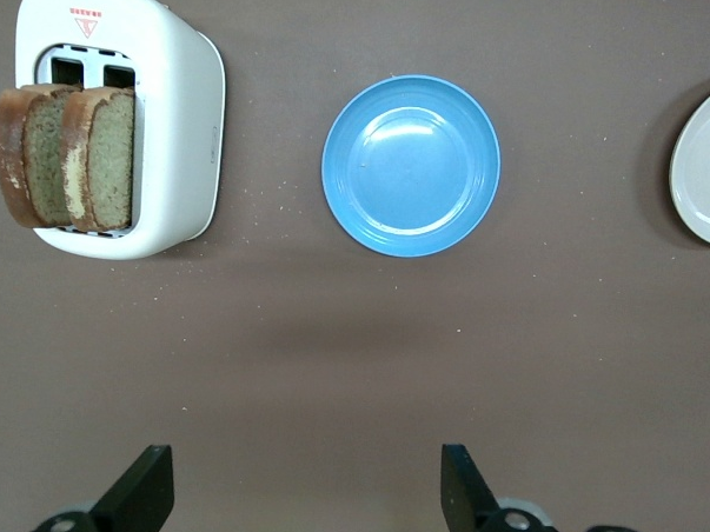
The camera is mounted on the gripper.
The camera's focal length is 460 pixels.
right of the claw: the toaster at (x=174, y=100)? No.
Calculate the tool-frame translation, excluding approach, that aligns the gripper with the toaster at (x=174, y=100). Left by 4.9 inches, up by 7.6 inches.
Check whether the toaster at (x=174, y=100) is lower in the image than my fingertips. No.
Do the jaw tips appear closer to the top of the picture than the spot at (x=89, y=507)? Yes.
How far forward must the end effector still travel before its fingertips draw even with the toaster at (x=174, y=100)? 9.0 inches.
